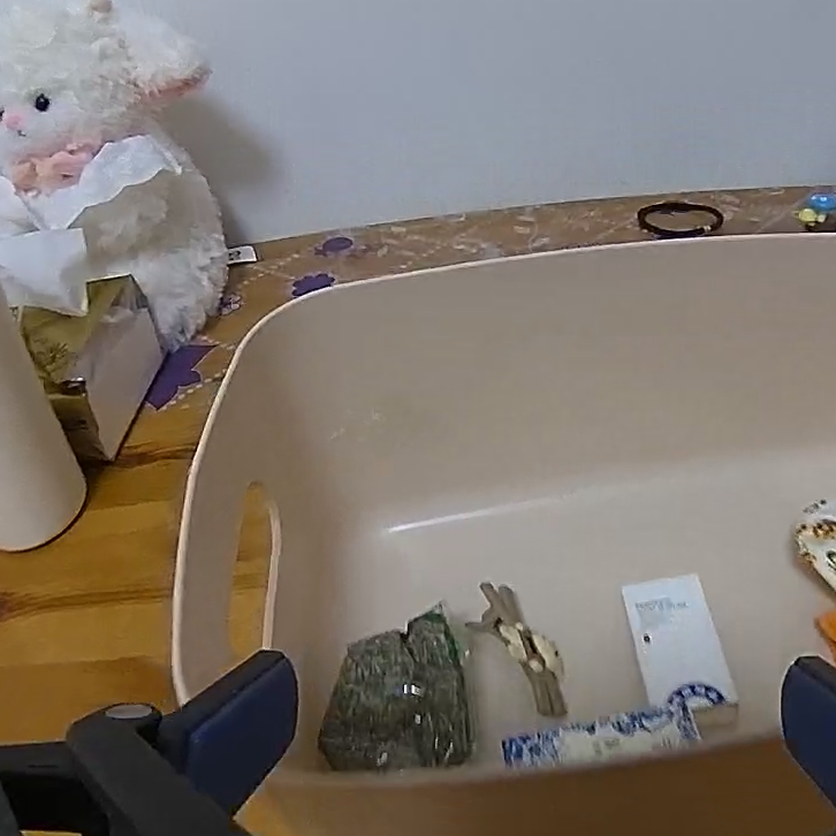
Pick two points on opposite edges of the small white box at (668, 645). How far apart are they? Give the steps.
Real size: about 3.2 cm
Edge pixels: (635, 655), (718, 633)
Size in pixels = sqrt((718 - 635)^2 + (655 - 633)^2) = 86 px
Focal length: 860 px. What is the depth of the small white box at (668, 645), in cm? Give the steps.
Distance from the camera = focal length * real size / size in pixels = 860 * 3.2 / 86 = 32.0 cm
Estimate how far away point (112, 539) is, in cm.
37.5
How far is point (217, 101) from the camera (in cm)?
52.6
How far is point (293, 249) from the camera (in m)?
0.586
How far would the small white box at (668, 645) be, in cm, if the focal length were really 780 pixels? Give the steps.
Distance from the camera = focal length * real size / size in pixels = 780 * 3.2 / 86 = 29.0 cm
